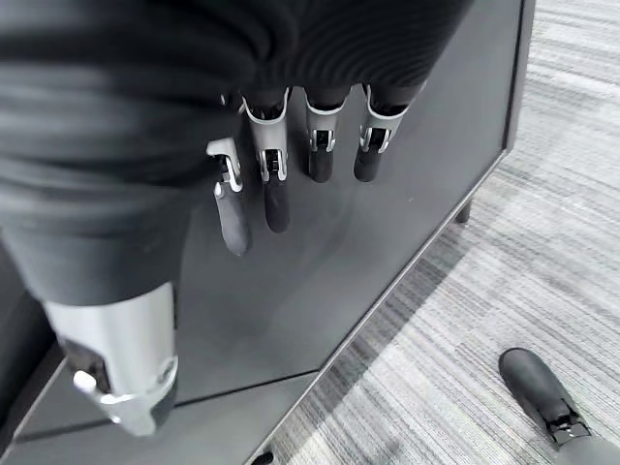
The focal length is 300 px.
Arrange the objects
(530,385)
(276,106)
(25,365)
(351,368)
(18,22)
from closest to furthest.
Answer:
(18,22) → (276,106) → (25,365) → (530,385) → (351,368)

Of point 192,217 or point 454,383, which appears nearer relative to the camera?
point 192,217

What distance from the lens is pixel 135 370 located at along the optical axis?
0.221 ft

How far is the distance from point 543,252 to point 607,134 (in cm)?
24.3

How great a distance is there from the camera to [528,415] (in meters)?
0.471

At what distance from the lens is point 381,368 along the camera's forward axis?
613 millimetres

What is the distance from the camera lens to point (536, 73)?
2.074ft

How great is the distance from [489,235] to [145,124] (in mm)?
666

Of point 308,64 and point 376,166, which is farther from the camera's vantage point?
point 376,166

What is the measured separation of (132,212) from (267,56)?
4.2 cm

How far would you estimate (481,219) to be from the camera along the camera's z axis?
60.1 cm

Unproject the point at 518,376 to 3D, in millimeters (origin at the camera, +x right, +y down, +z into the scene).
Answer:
(351, 204, 482)

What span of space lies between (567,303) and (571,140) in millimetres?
304

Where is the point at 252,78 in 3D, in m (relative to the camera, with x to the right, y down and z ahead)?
(-0.010, -0.038, 0.070)

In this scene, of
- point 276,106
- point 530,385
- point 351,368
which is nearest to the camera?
point 276,106

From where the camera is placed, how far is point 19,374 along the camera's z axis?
0.140 meters

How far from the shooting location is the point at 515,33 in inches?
9.98

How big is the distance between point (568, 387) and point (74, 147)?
0.662m

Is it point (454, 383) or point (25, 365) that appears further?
point (454, 383)

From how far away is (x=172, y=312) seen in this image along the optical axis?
0.072 metres

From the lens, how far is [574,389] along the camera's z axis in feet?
1.522

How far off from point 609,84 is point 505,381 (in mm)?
578

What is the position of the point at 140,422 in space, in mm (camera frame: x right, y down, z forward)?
(-39, 44, 77)
